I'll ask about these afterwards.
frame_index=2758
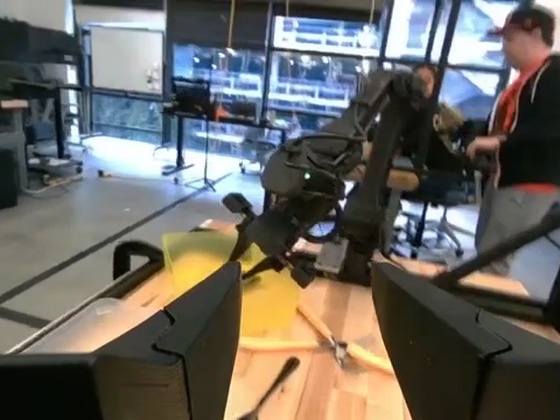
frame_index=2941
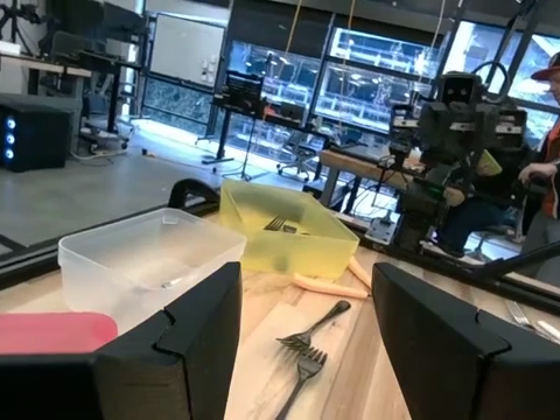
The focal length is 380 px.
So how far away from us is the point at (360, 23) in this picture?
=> 14.2 ft
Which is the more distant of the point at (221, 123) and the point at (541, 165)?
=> The point at (221, 123)
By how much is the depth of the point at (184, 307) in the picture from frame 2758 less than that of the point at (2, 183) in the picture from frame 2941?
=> 8.5 ft
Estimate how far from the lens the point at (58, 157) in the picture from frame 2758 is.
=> 13.0 ft
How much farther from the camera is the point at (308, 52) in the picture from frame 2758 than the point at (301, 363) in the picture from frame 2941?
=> 13.0 ft
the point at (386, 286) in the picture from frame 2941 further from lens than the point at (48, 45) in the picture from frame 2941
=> No
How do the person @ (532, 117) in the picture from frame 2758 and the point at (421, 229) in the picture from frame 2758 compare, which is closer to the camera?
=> The person @ (532, 117) in the picture from frame 2758
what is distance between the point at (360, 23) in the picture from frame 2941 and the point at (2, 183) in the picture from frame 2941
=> 12.7 ft
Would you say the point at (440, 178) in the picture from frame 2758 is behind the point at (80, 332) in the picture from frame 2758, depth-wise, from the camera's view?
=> Yes
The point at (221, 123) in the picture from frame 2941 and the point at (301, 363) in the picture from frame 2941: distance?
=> 15.9 ft
